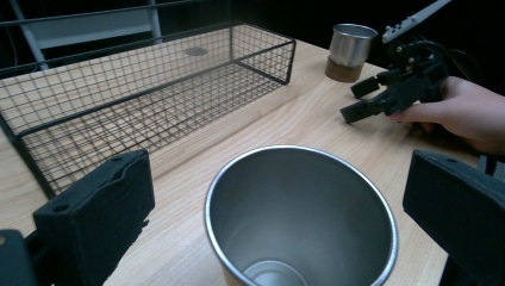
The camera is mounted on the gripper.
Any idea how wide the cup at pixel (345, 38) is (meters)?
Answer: 0.06 meters
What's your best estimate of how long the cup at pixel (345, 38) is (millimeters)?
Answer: 111 millimeters
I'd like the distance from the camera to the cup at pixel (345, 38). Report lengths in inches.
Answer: 17 inches
